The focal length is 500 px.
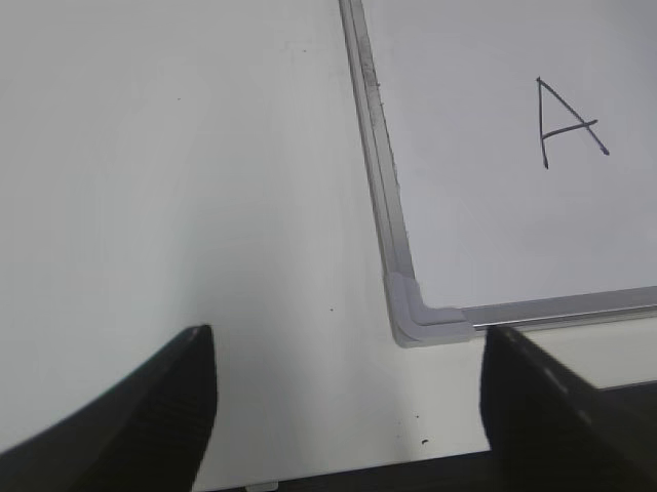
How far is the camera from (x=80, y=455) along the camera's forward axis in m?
0.069

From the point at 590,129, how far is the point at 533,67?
7.3 cm

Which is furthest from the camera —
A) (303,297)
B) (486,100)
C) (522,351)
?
(486,100)

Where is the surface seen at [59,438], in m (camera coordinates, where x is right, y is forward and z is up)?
(-0.039, 0.074, -0.031)

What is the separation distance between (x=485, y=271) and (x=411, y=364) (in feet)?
0.269

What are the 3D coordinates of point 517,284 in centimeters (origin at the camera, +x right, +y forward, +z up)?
(12.6, 33.9, -3.7)

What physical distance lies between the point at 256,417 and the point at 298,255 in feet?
0.365

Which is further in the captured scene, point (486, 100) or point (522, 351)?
point (486, 100)

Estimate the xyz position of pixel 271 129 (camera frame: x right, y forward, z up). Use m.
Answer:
(-0.047, 0.414, 0.082)

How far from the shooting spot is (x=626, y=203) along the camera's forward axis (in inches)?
14.18

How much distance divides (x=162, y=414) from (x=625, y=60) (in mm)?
458

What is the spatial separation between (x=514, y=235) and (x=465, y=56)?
0.169 meters

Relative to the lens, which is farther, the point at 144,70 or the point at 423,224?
the point at 144,70

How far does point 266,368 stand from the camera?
0.327m

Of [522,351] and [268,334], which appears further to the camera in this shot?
[268,334]

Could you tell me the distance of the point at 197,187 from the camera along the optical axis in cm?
39.4

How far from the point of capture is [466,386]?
31.4 cm

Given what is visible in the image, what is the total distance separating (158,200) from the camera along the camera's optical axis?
1.280 feet

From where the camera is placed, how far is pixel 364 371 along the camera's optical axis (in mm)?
322

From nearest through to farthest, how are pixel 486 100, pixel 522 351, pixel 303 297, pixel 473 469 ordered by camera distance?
pixel 522 351 → pixel 473 469 → pixel 303 297 → pixel 486 100

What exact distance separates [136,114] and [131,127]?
0.046ft

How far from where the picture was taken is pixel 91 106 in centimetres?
43.7

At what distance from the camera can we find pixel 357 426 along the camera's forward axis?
1.010 ft
